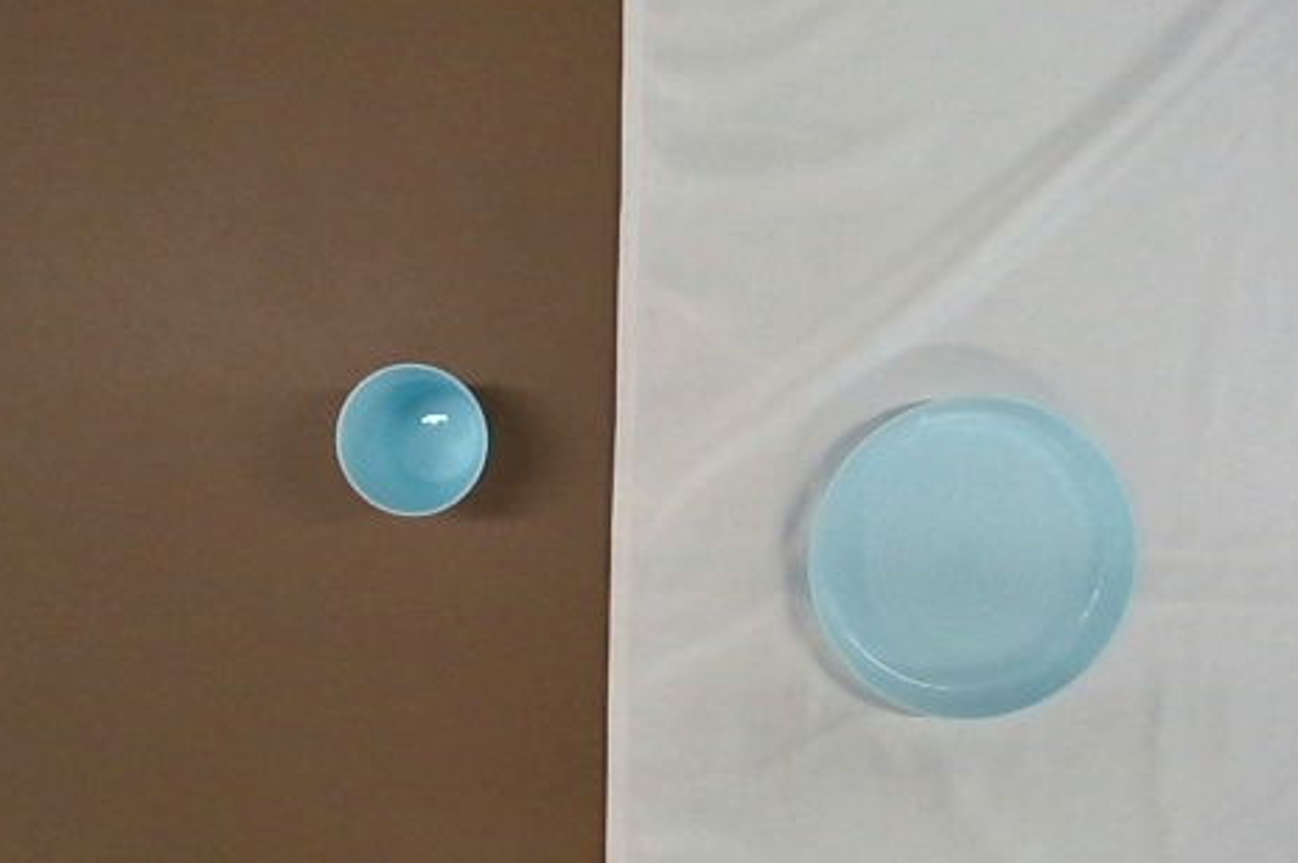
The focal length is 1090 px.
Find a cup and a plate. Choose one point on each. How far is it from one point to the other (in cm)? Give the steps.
Cup: pixel (410, 438), depth ≈ 62.6 cm
Plate: pixel (968, 558), depth ≈ 62.5 cm
Gap across the image ≈ 32.8 cm
Depth gap = 62.6 - 62.5 = 0.1 cm
Distance = sqrt(gap across the image^2 + depth gap^2) = sqrt(32.8^2 + 0.1^2) = 32.8 cm
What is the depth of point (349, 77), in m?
0.605
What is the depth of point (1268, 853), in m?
0.645
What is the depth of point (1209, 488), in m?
0.622
